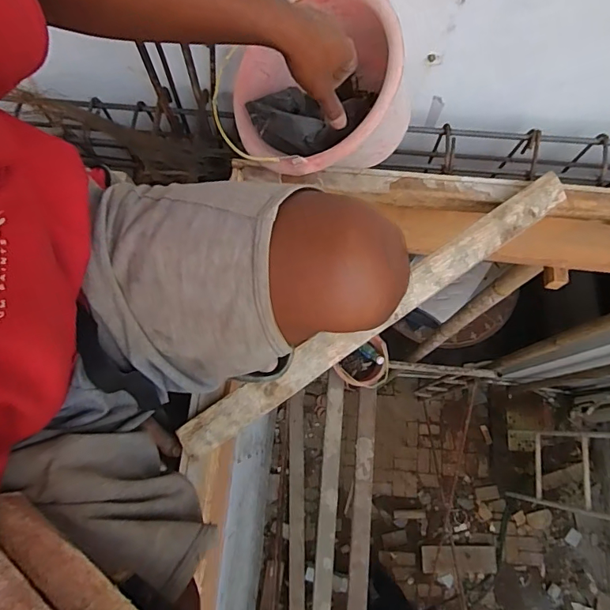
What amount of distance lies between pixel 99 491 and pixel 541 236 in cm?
98.9

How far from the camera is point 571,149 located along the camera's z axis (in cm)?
96.7

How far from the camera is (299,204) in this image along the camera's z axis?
1.165ft

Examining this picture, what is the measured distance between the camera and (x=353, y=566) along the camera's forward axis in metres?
2.133

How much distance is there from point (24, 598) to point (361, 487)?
6.948ft

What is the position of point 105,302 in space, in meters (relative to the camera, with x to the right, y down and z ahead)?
(-0.194, -0.003, 0.443)

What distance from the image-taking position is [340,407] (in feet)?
7.871

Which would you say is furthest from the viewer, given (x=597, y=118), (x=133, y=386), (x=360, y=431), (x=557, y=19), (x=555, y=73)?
(x=360, y=431)

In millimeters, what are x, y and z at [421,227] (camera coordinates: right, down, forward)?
(259, -173, 1014)

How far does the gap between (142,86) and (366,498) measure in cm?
204.6

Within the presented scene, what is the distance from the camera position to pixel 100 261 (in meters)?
0.435

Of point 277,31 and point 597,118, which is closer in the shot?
point 277,31

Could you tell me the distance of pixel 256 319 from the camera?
0.368 metres

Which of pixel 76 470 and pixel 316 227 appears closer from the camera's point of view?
pixel 316 227

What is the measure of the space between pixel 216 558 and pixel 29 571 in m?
0.584

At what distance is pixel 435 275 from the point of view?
766 millimetres

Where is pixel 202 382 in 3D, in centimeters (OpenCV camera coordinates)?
(-12.3, 9.4, 55.0)

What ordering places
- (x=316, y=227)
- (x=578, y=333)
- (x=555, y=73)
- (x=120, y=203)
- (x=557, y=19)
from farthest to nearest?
1. (x=578, y=333)
2. (x=555, y=73)
3. (x=557, y=19)
4. (x=120, y=203)
5. (x=316, y=227)

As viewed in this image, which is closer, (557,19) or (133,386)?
(133,386)

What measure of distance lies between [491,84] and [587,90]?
17.3cm

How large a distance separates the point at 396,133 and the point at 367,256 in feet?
1.674

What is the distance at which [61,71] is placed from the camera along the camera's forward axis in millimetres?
776

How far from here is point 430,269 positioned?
2.492ft
